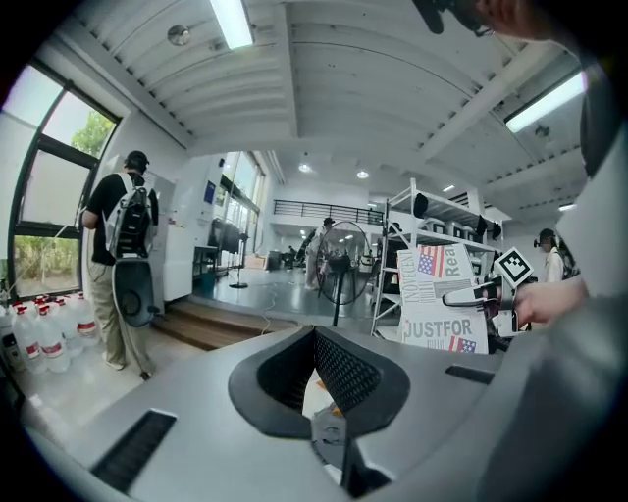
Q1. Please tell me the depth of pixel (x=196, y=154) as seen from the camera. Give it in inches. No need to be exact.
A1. Somewhere near 76 in.

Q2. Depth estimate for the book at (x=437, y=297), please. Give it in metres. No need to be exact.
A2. Somewhere near 0.25 m.

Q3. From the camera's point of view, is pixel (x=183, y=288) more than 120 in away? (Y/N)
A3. N

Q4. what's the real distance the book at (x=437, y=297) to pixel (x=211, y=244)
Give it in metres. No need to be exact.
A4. They're about 3.87 m apart.

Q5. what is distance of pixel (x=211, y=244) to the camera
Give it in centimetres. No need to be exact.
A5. It's roughly 306 cm from the lens.

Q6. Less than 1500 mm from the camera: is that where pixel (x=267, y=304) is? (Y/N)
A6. N

